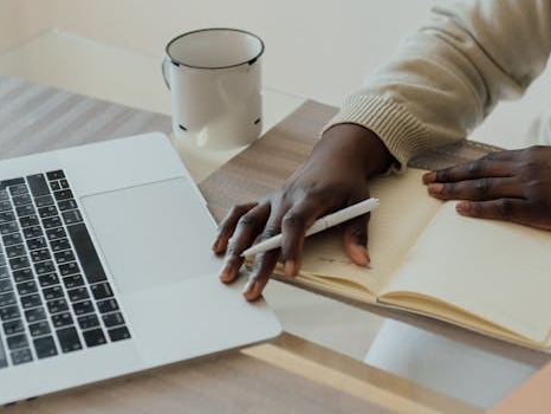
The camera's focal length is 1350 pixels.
Range to the white enamel mug (m)? -> 1.32
Length of the straight line joining the spot at (349, 134) and the spot at (470, 53) (m)? -> 0.21
Say how much deeper the spot at (473, 40) sits than the laptop keyboard at (37, 270). Use m. -> 0.27
how far between the ribbed sweater cuff at (384, 124) and the white pen at (318, 225)
Use m. -> 0.18
what depth is the white pen at
Use m. -> 1.17
In this image, is the ribbed sweater cuff at (384, 124) over 0.8 m away from the camera? -> Yep.
For this image, determine the depth of the spot at (470, 53). Use m. -> 1.41
